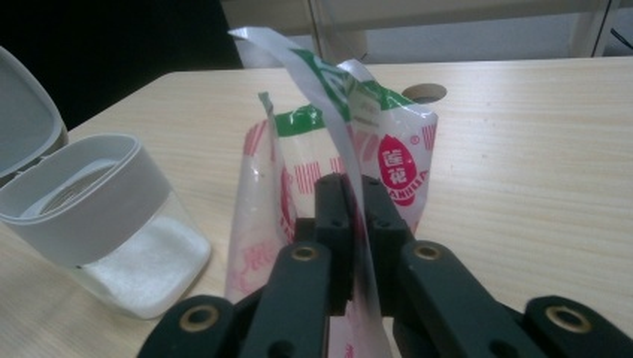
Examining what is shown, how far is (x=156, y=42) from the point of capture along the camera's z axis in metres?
1.24

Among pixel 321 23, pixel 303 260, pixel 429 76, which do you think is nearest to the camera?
pixel 303 260

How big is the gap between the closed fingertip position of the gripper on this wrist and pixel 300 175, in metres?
0.02

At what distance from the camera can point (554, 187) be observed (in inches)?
9.09

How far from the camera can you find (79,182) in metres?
0.21

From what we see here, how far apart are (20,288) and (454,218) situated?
14.21 inches

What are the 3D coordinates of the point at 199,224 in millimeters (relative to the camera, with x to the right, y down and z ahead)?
(-103, 40, 287)

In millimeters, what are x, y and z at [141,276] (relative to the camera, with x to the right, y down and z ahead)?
(-112, 63, 207)

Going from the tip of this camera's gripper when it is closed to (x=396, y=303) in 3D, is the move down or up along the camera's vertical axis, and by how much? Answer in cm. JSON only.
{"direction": "down", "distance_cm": 2.2}

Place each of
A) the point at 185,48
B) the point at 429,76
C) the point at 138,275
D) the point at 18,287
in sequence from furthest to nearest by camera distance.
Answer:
the point at 185,48 → the point at 429,76 → the point at 18,287 → the point at 138,275

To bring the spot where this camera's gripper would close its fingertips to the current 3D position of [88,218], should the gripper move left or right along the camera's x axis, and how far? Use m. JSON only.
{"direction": "left", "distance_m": 0.126}

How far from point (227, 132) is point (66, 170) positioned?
21.1 cm

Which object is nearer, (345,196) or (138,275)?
(345,196)

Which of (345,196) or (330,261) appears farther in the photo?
(345,196)

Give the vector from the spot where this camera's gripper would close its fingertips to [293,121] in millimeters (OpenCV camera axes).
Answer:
(-18, -29, 16)

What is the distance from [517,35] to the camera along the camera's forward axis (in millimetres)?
2031

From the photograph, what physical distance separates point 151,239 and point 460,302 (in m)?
0.19

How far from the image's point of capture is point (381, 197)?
8.9 cm

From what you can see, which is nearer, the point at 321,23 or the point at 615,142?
the point at 615,142

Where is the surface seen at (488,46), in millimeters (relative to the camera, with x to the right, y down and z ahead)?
(1066, -816, 1988)

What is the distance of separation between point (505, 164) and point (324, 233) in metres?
0.24

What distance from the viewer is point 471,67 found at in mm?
394

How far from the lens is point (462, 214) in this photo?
23.2 cm

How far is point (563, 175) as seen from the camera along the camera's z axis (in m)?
0.24

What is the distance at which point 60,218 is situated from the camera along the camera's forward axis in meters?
0.16

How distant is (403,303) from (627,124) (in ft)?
1.02

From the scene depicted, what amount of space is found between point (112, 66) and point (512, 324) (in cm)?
135.4
